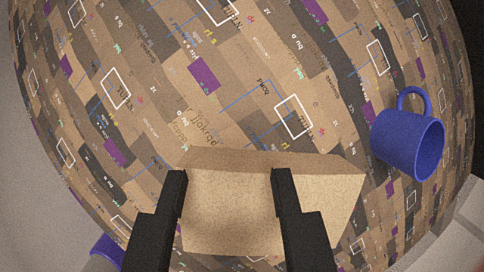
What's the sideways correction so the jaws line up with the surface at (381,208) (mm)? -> Around 286 millimeters right.
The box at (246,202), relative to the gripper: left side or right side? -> I'd say right.
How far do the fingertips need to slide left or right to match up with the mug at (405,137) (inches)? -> 8.2 inches right, approximately.
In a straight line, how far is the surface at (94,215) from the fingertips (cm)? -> I'd put it at 31.1 centimeters.
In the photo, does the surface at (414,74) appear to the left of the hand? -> no
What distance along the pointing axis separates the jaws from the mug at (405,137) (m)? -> Roughly 0.030 meters ahead of the tips.
